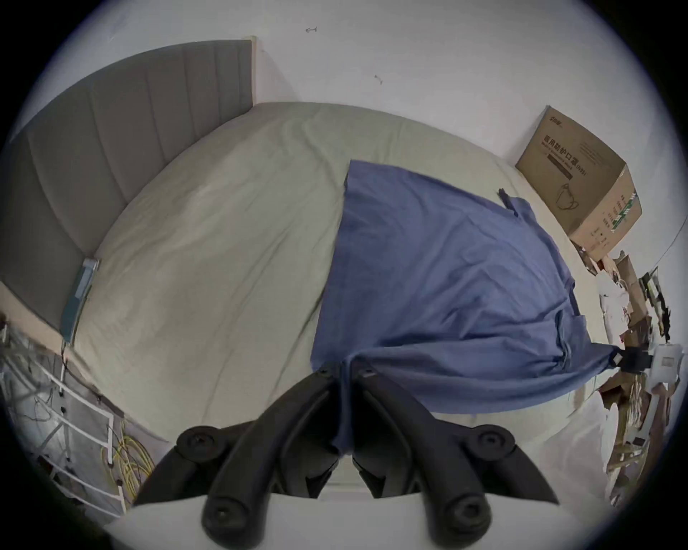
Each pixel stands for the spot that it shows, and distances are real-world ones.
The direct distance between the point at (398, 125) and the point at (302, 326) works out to 81.3 cm.
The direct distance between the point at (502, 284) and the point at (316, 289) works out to 30.3 cm.
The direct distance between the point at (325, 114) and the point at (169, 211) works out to 63.9 cm.
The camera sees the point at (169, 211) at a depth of 26.8 cm.
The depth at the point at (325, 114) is 60.2 cm.
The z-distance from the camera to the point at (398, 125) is 63.9 cm.
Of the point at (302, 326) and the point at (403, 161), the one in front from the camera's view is the point at (302, 326).
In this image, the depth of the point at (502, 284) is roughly 27.6 cm.
